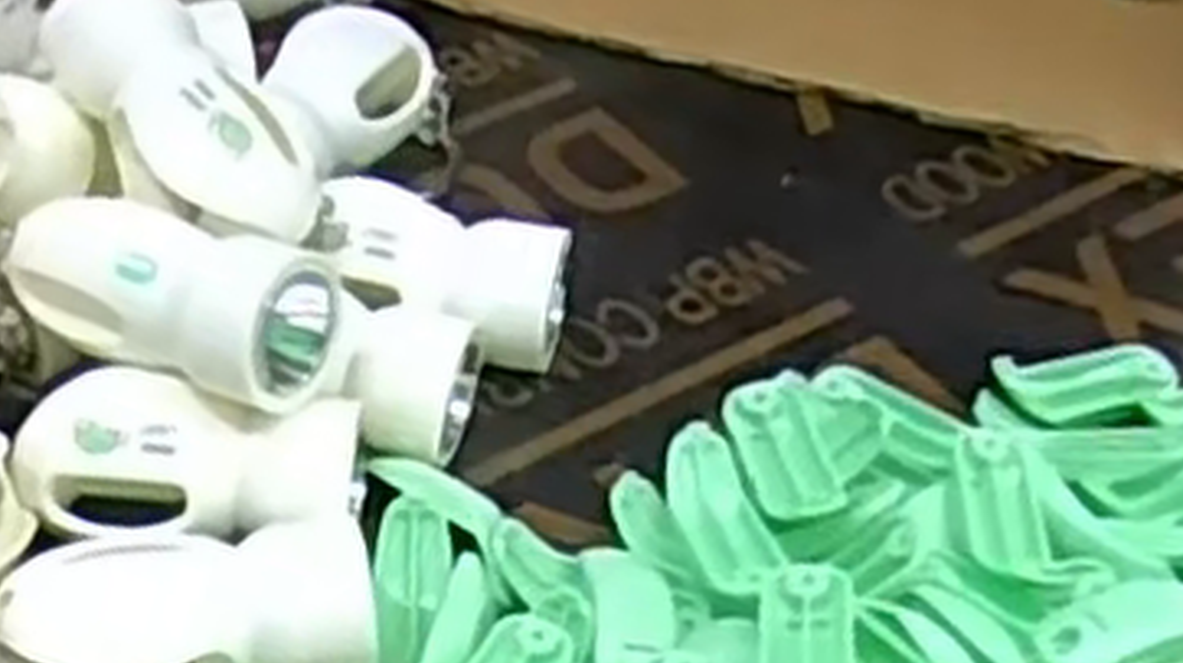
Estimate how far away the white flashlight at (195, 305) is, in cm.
37.0
